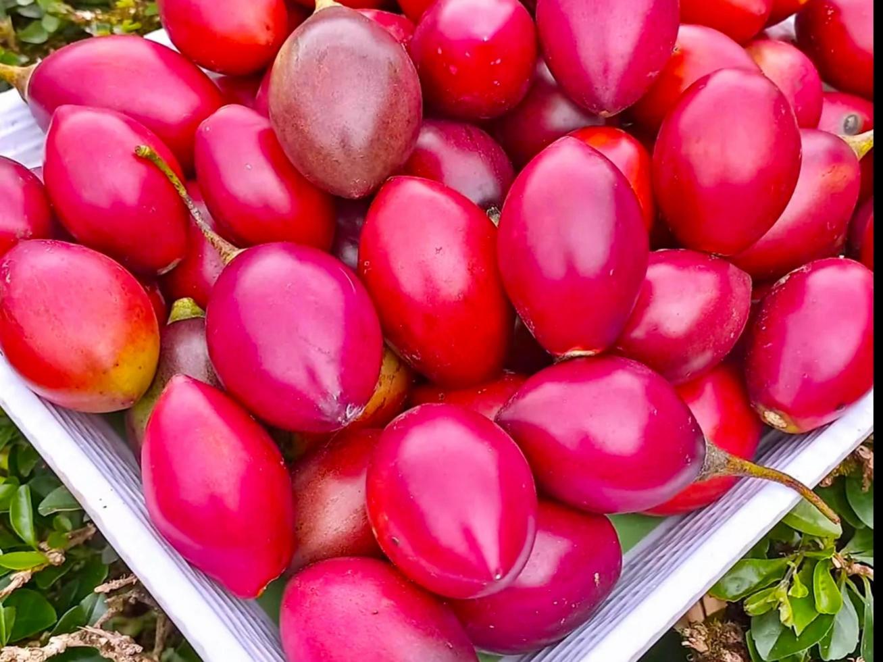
Relative to the camera, the surface at 550,332 sits at a depth of forty-two centimetres.
Checking the green leaf located at 748,578 against the elongated fruit located at 564,261, the farther from the camera turns out to be the green leaf.
Measured from the camera, the surface at 644,42 is forty-five centimetres away.
The oval-shaped fruit located at 217,487 sits forty centimetres from the camera.
